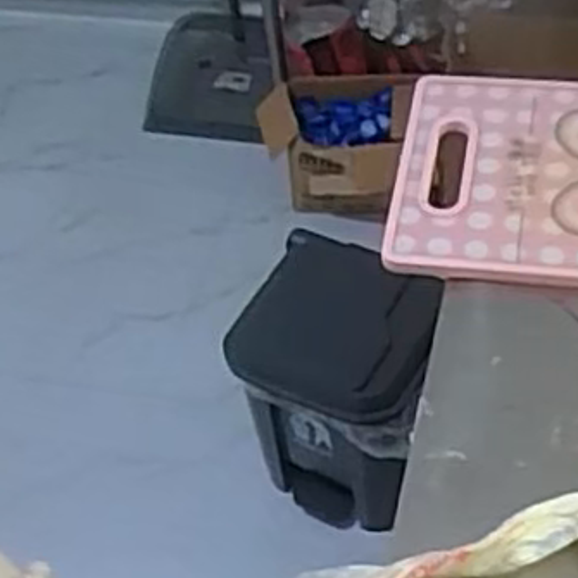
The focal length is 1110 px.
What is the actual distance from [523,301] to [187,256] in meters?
1.102

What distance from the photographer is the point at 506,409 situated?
73.7cm

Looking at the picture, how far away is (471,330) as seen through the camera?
784 mm

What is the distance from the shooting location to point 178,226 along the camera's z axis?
189.3cm

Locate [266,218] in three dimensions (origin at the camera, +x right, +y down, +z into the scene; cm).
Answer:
(-3.6, -11.5, 184.6)

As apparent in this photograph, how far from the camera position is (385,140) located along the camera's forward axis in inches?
69.42

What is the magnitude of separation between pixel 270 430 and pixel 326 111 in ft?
1.975

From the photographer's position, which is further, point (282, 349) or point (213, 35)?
point (213, 35)

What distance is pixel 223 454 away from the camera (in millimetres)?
1569

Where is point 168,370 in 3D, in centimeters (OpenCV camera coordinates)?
(-18.1, 12.3, 167.5)

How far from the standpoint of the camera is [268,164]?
6.068 ft

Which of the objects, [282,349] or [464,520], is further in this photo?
[282,349]

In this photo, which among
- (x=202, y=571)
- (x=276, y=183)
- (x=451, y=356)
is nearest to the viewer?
(x=451, y=356)

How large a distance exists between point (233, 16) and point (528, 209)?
1384 millimetres

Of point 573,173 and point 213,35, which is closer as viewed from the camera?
point 573,173

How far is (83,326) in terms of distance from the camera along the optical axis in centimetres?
179.6

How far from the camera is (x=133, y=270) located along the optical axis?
1.853 meters

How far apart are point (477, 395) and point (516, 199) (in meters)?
0.181

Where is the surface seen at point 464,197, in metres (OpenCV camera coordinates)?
(0.136, -0.070, 0.862)

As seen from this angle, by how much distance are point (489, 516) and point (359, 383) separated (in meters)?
0.573

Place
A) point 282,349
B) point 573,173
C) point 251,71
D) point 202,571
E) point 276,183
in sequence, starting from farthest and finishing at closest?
point 251,71
point 276,183
point 202,571
point 282,349
point 573,173

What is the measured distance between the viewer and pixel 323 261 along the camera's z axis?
1.377m

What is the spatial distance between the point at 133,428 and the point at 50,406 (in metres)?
0.156
